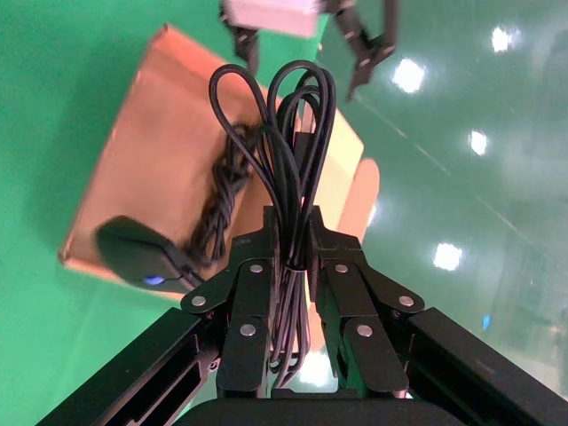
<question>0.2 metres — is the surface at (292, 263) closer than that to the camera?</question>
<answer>yes</answer>
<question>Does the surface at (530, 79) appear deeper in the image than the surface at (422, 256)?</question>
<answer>yes</answer>
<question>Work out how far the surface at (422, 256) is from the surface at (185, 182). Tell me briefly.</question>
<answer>My estimate is 0.463 metres.</answer>
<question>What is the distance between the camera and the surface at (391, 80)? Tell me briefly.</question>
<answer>Somewhere near 0.618 metres.</answer>
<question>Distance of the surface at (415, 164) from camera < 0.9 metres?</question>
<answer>yes</answer>
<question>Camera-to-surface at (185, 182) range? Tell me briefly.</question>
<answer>It's roughly 0.422 metres from the lens.</answer>
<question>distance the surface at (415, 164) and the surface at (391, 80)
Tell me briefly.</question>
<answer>It's about 0.147 metres.</answer>
